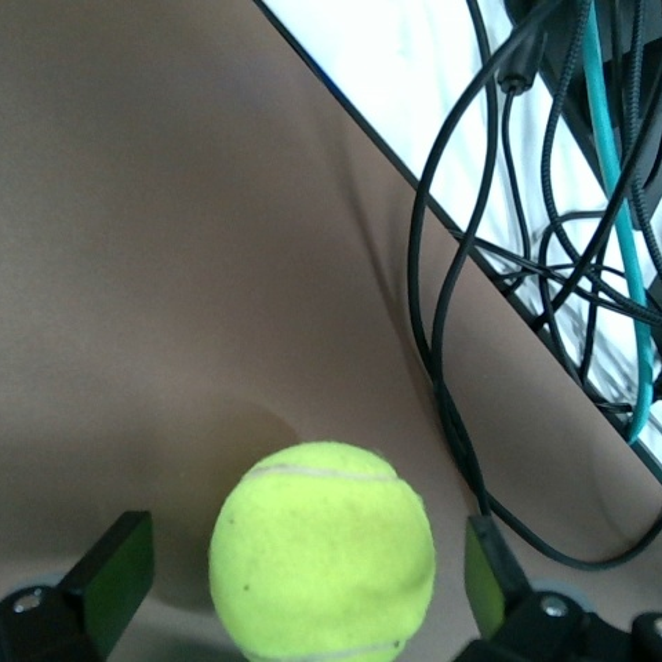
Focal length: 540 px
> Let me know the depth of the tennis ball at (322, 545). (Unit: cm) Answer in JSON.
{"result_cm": 13.7}
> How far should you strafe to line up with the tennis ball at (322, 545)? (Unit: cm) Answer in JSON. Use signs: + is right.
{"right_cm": 0.4}
